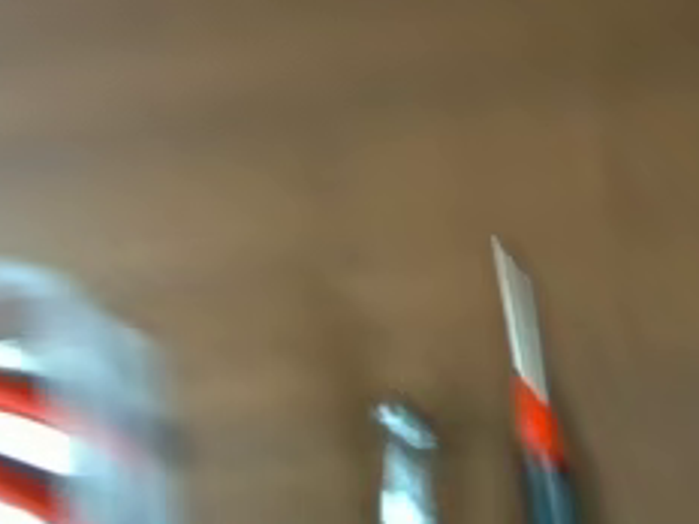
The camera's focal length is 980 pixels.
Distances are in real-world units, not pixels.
The straight-line distance between the spot at pixel (393,263) and the spot at pixel (673,218) is 4.0 inches.
Along the camera's viewing axis, the spot at pixel (552,1) is 14.5 inches out.
The distance from the camera to the spot at pixel (423,94) comes out to 14.6 inches.
The estimated depth of the spot at pixel (393,263) from the camera is 14.3 inches.
The spot at pixel (423,94) and the spot at pixel (592,429) sit about 5.4 inches from each other.
Straight-line distance, the spot at pixel (552,1) to the spot at pixel (173,182): 6.3 inches.
The spot at pixel (673,218) appears at a camera distance of 13.8 inches.
From where the picture was taken, the spot at pixel (191,28) is about 15.3 inches away.
